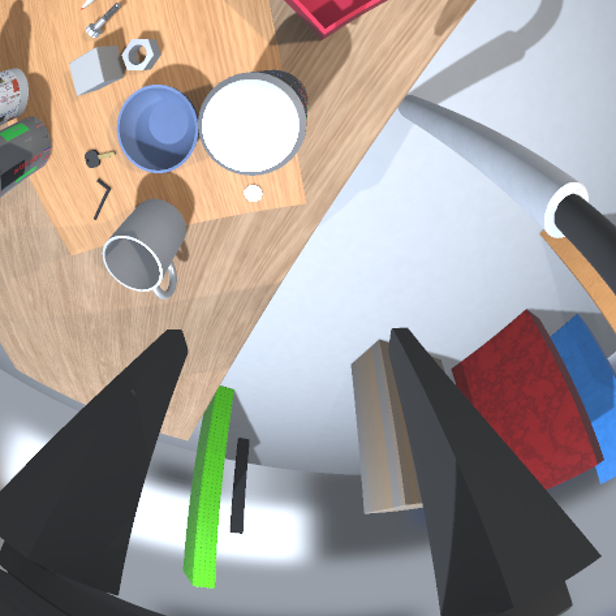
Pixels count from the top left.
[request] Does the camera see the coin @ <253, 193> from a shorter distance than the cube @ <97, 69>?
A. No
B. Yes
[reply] A. No
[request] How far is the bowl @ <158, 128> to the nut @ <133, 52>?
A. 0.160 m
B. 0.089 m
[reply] B. 0.089 m
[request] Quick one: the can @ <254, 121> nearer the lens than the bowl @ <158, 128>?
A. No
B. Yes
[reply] B. Yes
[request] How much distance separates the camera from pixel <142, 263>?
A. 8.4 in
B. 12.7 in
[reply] B. 12.7 in
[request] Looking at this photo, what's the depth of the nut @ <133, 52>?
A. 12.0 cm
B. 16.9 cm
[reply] B. 16.9 cm
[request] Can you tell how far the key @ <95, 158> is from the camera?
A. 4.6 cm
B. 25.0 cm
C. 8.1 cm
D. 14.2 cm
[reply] B. 25.0 cm
